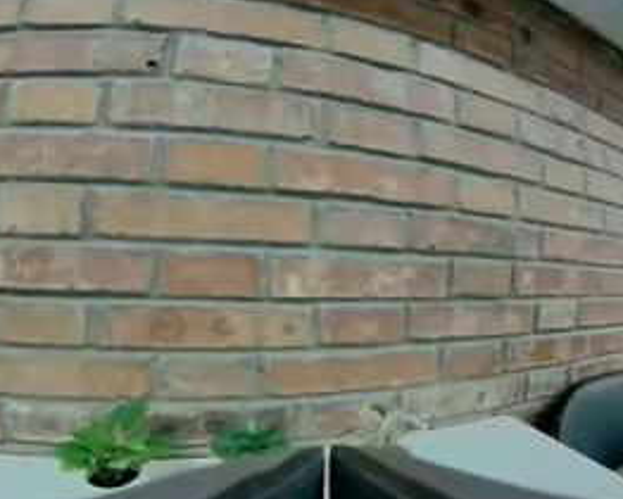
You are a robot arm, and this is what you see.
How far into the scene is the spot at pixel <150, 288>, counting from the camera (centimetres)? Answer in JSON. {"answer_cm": 34.7}
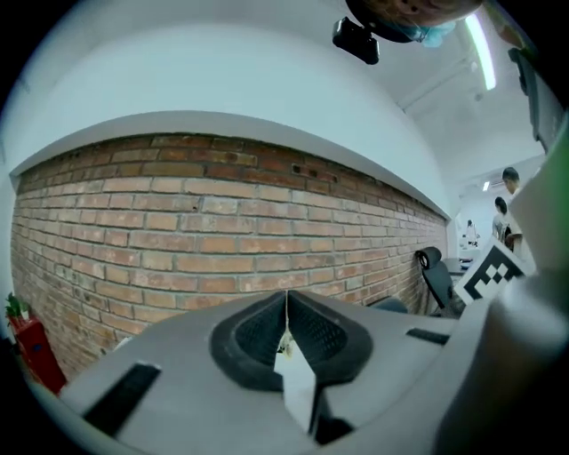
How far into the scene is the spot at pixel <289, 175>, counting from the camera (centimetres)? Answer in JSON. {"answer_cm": 47.2}
